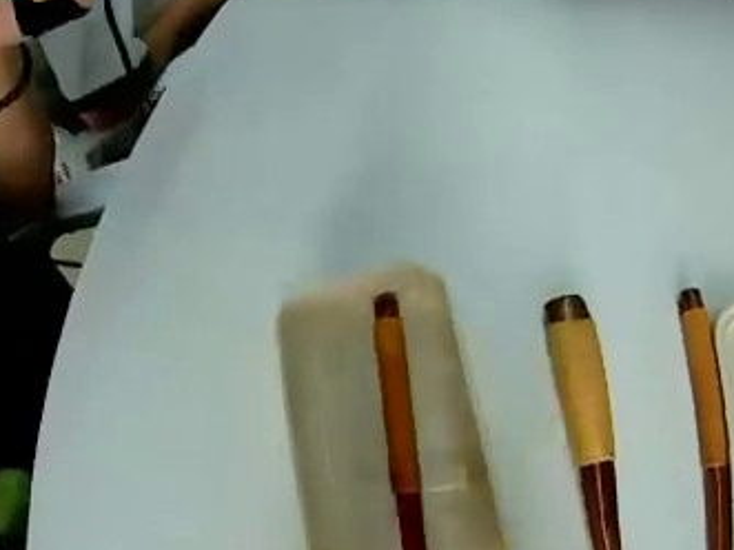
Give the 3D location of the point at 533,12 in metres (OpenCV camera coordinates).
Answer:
(0.092, -0.165, 0.239)

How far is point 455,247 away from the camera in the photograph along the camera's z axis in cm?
16.6

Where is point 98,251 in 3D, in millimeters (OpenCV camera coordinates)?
(-132, -18, 205)

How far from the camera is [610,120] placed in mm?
186

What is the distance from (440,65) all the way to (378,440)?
0.182 m

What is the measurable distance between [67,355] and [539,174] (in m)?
0.217

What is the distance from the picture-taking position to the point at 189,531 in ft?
0.439

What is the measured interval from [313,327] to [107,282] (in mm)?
108

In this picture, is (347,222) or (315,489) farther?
(347,222)

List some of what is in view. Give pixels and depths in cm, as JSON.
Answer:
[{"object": "white table", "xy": [602, 131], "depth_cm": 18.4}, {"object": "thin utensil", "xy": [406, 486], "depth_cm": 12.6}, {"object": "beige case", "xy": [342, 420], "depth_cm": 14.3}]

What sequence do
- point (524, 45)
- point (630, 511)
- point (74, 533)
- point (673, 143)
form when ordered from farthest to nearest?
point (524, 45)
point (673, 143)
point (74, 533)
point (630, 511)

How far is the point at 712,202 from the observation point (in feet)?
0.518

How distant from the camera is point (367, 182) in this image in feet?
0.616

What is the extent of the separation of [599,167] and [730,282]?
0.071 metres

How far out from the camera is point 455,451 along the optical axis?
0.431 ft

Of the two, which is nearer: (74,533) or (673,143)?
(74,533)

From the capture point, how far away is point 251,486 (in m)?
0.138

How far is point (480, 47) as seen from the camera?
22.4 cm
